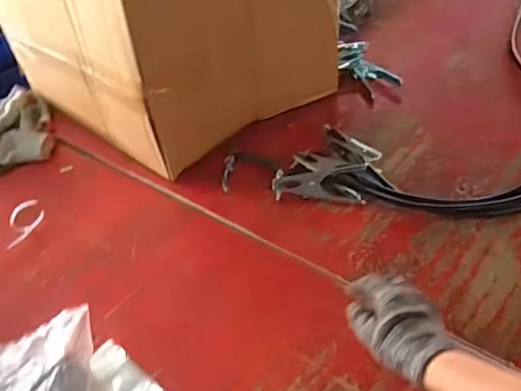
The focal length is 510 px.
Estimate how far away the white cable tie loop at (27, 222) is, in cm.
80.3
